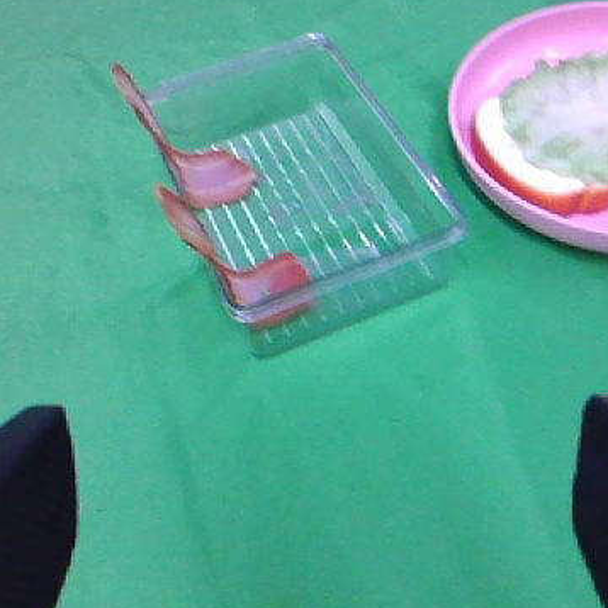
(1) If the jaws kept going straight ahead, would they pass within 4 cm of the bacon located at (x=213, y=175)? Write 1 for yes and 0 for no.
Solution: 0
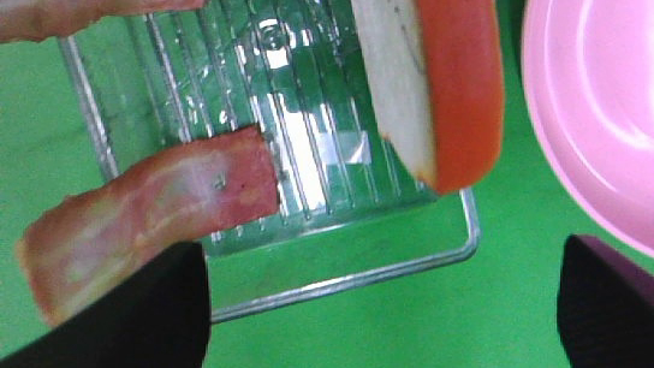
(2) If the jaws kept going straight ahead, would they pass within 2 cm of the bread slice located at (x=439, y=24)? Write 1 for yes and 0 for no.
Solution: 0
